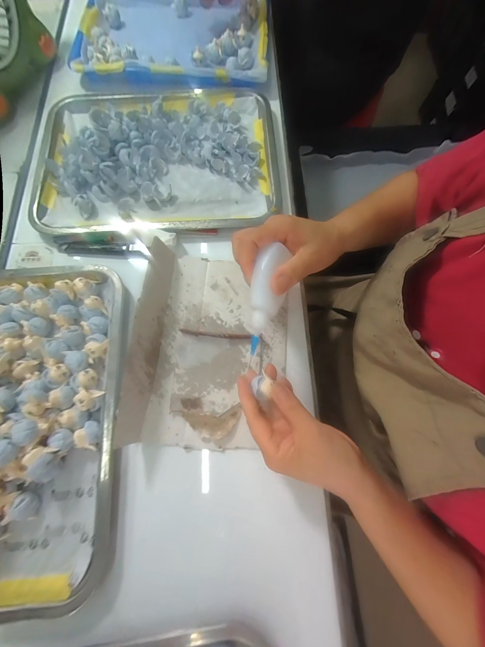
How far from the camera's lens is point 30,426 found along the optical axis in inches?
9.77

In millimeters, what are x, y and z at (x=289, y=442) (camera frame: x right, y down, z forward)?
(43, 108, 229)

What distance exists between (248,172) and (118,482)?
43.2 centimetres

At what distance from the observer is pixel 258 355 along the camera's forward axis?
0.31 metres

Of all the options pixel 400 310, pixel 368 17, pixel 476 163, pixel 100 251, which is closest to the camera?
pixel 400 310

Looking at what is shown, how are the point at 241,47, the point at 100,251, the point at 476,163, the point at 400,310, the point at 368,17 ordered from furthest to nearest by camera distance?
the point at 368,17 → the point at 241,47 → the point at 100,251 → the point at 476,163 → the point at 400,310

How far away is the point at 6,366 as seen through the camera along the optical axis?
0.28 meters

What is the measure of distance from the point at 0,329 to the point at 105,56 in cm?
48.1

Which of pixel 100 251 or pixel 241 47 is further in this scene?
pixel 241 47

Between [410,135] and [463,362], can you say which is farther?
[410,135]

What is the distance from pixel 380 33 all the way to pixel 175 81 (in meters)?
0.75

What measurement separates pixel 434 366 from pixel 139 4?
76.9 cm

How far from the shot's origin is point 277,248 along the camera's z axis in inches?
9.21

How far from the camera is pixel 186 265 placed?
340 millimetres

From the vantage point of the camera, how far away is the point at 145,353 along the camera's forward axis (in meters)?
0.29

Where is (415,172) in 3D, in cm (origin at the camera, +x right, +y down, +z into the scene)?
(22.3, -19.5, 32.5)

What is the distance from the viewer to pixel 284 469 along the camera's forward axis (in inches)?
8.83

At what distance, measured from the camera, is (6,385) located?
280 millimetres

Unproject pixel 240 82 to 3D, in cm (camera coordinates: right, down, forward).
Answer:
(-0.3, -39.3, 41.1)

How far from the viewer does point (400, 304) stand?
0.661ft

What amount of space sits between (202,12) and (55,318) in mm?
609

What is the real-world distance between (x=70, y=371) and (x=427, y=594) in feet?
1.32
